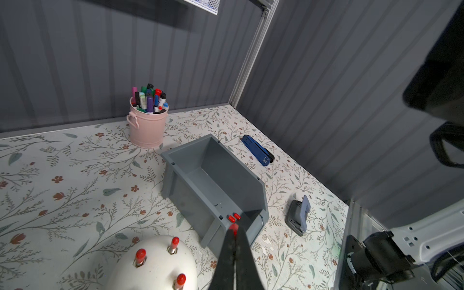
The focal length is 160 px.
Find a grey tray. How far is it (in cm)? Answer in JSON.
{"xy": [211, 187], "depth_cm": 47.0}
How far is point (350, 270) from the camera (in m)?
0.445
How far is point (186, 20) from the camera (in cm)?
51.0
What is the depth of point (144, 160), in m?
0.454
